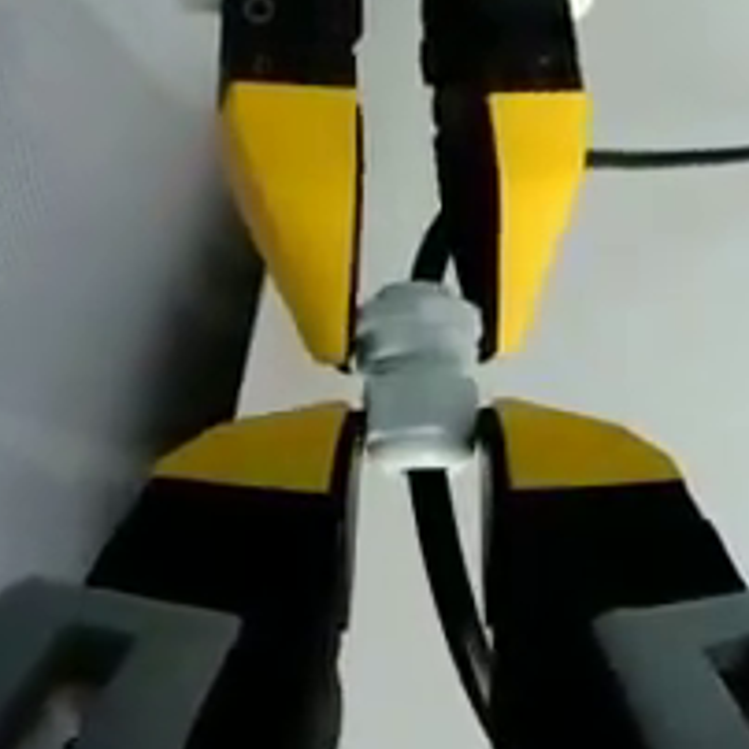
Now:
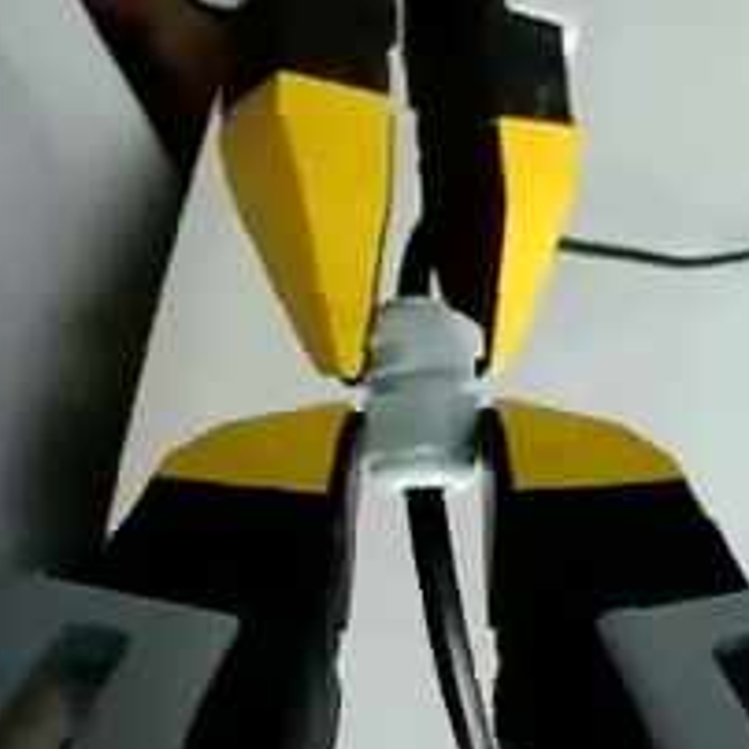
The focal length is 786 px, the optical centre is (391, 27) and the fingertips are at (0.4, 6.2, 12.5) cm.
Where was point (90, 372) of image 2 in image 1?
[210, 312]
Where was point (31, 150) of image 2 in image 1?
[124, 96]
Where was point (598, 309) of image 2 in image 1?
[743, 210]
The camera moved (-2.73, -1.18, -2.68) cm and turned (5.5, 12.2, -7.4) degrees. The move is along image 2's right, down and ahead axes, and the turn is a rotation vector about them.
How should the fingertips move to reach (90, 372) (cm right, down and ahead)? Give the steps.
Match in image 1: (210, 312)
Lens distortion: too large to triangulate
Estimated depth: about 31.6 cm
Right of the camera: about -13.8 cm
Down from the camera: about 15.8 cm
Offset = (right, down, depth) - fingertips = (-13.8, 15.8, 31.6) - (0.4, 6.2, 12.5) = (-14.2, 9.6, 19.1) cm
If I closed now, would that point be between the fingertips? no
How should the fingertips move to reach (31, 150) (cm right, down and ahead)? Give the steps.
Match in image 1: (124, 96)
Lens distortion: too large to triangulate
Estimated depth: about 33.4 cm
Right of the camera: about -16.7 cm
Down from the camera: about 5.7 cm
Offset = (right, down, depth) - fingertips = (-16.7, 5.7, 33.4) - (0.4, 6.2, 12.5) = (-17.1, -0.5, 20.9) cm
If I closed now, would that point be between the fingertips? no
